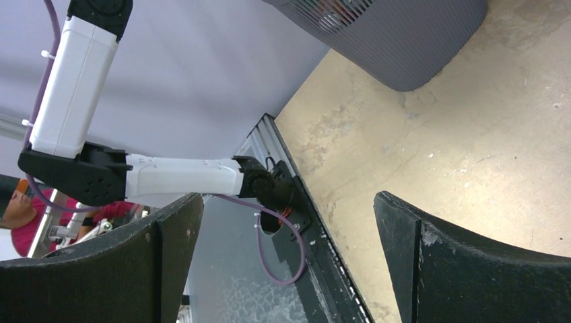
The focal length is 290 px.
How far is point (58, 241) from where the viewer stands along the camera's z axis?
3.546 ft

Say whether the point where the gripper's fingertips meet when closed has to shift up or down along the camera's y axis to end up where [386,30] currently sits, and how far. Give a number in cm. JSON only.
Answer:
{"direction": "up", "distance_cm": 19.9}

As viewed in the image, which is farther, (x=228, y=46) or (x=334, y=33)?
(x=228, y=46)

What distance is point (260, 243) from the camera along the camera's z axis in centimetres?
68.1

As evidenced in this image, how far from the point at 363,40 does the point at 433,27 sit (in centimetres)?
10.9

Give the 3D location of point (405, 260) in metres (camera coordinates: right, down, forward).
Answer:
(0.043, 0.036, 0.110)

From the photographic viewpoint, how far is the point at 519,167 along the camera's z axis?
1.180 ft

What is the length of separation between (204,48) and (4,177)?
0.856 m

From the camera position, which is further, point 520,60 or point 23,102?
point 23,102

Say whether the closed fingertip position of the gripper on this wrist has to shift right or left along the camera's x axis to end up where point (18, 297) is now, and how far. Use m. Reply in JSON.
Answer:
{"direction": "left", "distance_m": 0.048}

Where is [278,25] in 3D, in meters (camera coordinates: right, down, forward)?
(-0.030, -0.336, 0.695)

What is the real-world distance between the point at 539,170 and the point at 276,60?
1.957ft

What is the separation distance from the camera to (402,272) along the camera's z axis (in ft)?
0.368

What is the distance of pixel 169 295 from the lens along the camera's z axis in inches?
4.28

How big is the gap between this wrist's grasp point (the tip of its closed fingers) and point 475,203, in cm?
34.2

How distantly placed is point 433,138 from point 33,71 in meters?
0.791

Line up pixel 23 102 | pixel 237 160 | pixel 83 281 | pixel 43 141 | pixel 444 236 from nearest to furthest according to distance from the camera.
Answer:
pixel 83 281 → pixel 444 236 → pixel 43 141 → pixel 237 160 → pixel 23 102

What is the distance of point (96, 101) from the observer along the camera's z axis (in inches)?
15.51

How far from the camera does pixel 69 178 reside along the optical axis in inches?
15.57

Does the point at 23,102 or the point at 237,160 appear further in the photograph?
the point at 23,102

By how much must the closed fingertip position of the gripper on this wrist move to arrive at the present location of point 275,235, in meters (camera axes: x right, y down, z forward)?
(-0.032, 0.141, 0.500)

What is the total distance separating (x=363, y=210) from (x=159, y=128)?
57.9 centimetres

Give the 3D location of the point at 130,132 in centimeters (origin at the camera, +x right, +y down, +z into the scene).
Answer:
(-42.2, -8.7, 76.0)

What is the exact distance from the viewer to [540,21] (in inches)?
15.49

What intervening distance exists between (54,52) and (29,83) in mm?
351

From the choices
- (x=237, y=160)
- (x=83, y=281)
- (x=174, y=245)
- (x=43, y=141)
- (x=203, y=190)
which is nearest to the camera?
(x=83, y=281)

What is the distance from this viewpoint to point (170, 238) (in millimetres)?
109
